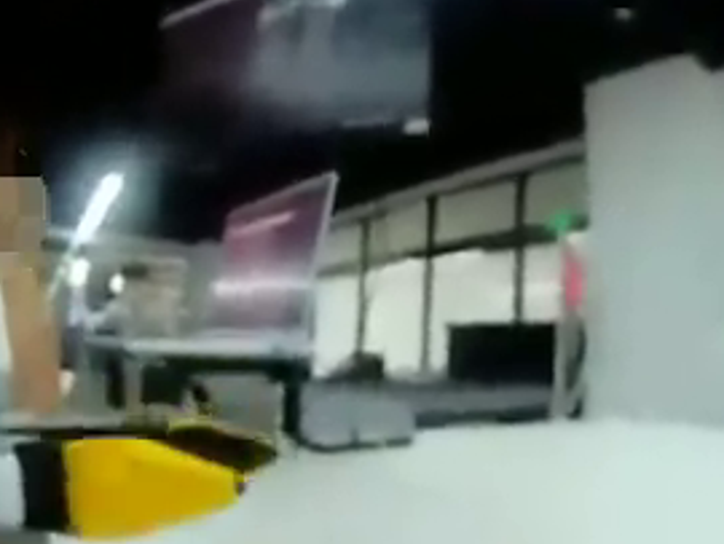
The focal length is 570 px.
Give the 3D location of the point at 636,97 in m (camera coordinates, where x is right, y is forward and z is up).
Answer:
(1.543, 2.901, 1.044)

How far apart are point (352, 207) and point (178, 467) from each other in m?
5.62

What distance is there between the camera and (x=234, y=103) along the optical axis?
0.90 metres

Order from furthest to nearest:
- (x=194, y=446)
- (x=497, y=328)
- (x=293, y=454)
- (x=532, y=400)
(x=497, y=328) → (x=532, y=400) → (x=293, y=454) → (x=194, y=446)

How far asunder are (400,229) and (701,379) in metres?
3.22

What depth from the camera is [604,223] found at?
9.637 ft

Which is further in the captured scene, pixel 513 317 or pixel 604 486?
pixel 513 317

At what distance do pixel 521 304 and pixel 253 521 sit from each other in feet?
12.91

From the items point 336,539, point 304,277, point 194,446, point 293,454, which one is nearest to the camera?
point 194,446

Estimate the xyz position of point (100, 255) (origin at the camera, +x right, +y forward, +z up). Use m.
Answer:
(-2.685, 5.419, 0.217)

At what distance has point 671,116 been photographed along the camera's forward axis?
273.5cm

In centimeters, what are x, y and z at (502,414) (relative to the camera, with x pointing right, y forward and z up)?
(67.8, 263.1, -68.4)

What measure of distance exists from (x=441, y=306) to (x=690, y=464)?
4.10 m

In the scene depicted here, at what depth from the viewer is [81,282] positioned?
5351 millimetres

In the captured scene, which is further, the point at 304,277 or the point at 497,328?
the point at 497,328

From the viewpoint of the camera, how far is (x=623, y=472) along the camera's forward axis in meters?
0.56

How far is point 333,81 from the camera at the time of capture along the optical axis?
812mm

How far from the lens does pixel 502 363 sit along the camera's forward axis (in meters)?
3.56

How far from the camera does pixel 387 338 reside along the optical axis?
16.746ft

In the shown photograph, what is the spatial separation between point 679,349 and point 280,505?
267.3 cm

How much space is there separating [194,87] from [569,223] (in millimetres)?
3432

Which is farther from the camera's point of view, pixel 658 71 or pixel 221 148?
pixel 658 71

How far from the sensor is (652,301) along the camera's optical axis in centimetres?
266.6
